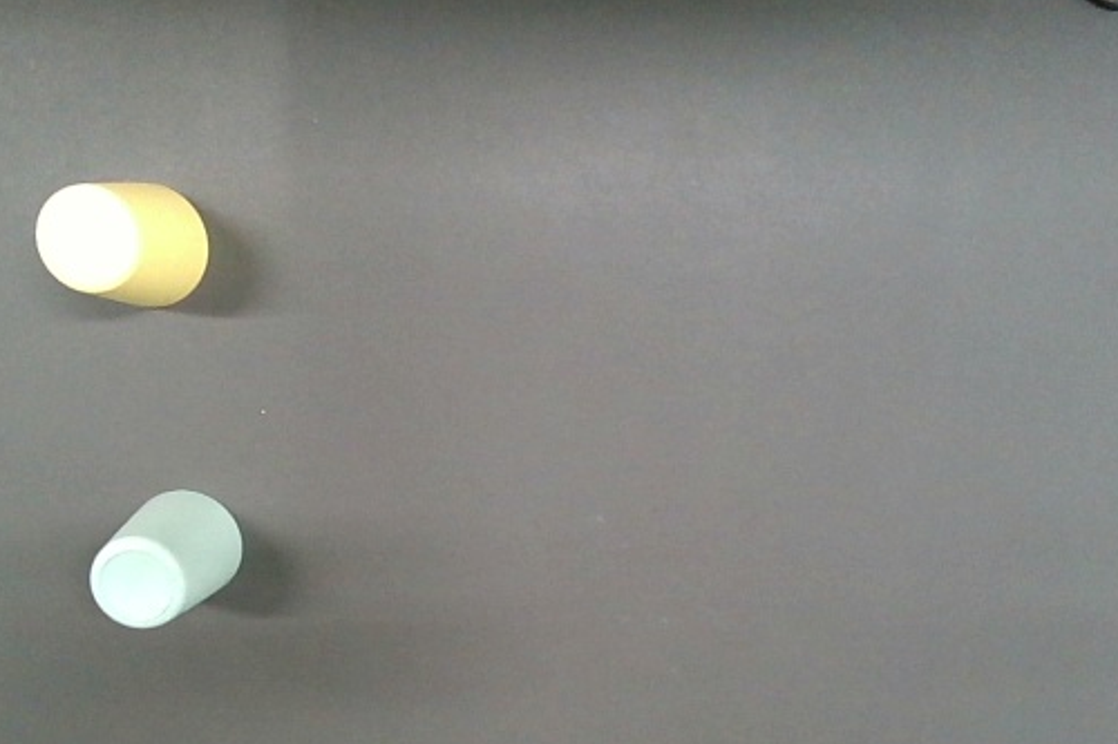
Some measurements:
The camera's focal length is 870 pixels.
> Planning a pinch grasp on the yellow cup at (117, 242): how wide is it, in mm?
63
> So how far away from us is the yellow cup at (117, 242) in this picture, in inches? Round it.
18
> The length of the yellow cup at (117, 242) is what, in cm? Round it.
10
